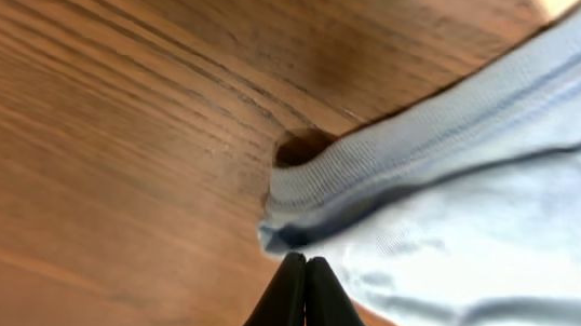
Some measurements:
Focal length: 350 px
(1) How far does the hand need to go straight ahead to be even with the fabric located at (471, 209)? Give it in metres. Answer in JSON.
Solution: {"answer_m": 0.04}
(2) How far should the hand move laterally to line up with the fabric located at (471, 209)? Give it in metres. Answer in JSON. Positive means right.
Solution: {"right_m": 0.06}
